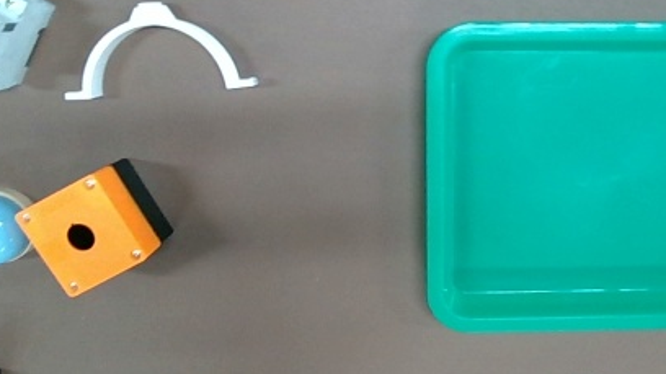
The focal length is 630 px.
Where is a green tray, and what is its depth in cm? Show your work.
Pixel: (626, 167)
Endpoints: (630, 23), (630, 327)
Apparent span = 327 - 23 = 304 px
Actual span: about 26.0 cm
Depth = focal length * actual span / apparent span = 630 * 26.0 / 304 = 53.9 cm
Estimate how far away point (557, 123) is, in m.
0.538
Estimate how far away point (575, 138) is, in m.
0.541
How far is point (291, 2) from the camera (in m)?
0.512
